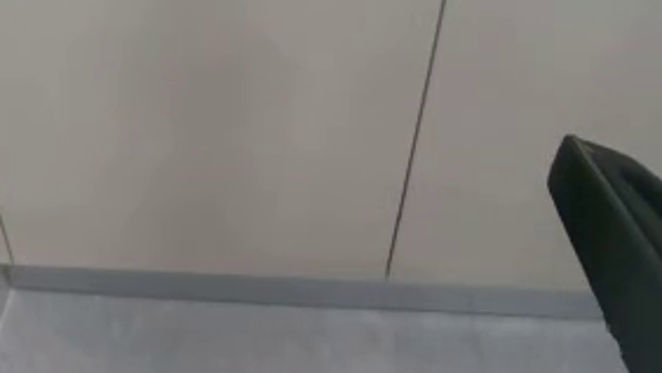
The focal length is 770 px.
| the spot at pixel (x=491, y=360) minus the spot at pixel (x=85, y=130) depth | 241 millimetres |
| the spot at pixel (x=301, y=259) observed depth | 745 millimetres |
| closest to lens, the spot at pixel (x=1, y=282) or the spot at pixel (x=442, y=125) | The spot at pixel (x=442, y=125) |
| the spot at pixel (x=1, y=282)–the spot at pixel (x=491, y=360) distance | 549 millimetres |
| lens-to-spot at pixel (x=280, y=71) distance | 603 millimetres |
